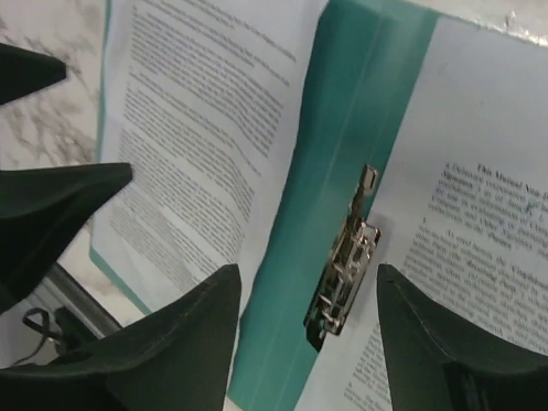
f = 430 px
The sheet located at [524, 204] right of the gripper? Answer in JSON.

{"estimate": true}

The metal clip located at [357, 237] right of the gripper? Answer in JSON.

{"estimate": true}

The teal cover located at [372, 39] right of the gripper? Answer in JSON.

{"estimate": true}

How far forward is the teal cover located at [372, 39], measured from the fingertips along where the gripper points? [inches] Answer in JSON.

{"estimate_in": 4.7}

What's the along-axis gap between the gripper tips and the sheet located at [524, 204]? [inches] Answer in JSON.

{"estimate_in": 1.6}

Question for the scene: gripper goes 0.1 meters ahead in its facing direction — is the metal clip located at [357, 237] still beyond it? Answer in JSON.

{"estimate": false}

